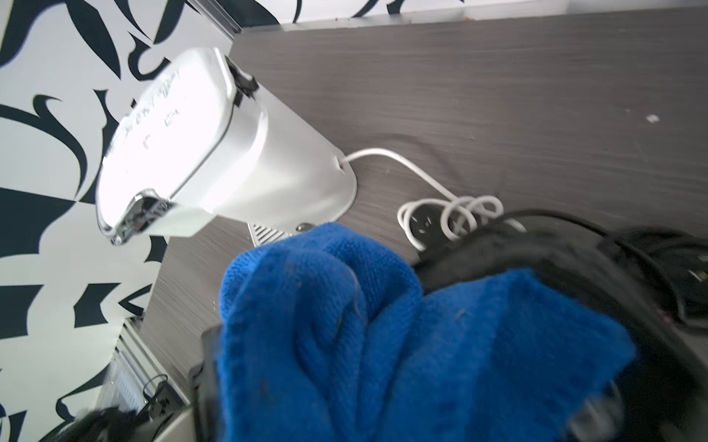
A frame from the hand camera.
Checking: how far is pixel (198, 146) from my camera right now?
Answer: 18.8 cm.
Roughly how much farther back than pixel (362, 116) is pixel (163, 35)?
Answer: 13.3 cm.
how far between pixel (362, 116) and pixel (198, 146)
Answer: 26.8 cm.
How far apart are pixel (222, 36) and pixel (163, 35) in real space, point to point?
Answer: 13.4 cm.
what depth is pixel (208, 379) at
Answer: 7.5 cm.
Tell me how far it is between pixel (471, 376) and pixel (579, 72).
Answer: 36.3 cm.
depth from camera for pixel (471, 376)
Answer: 6.2 cm.
